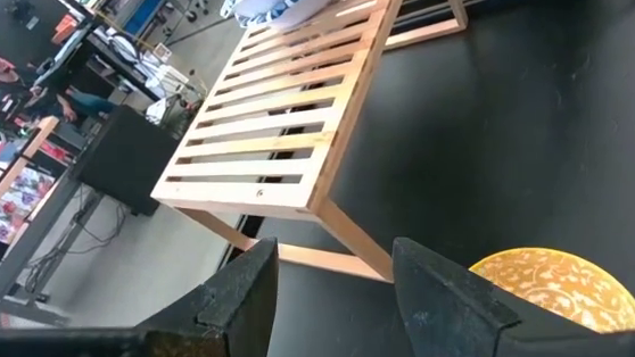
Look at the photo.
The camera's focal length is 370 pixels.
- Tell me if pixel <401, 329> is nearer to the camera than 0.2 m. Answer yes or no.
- No
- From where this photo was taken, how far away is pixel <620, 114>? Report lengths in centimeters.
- From the lens, pixel <620, 114> is about 35.2 cm away.
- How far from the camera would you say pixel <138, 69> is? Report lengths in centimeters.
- From where the picture was taken, pixel <138, 69> is about 352.1 cm away.
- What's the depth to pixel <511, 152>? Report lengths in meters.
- From the lens, pixel <511, 152> is about 0.393 m away.
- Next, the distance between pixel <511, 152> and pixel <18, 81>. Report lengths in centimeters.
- Pixel <511, 152> and pixel <18, 81> sit about 335.3 cm from each other.
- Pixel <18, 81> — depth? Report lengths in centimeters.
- Pixel <18, 81> lies at roughly 262.3 cm from the camera.
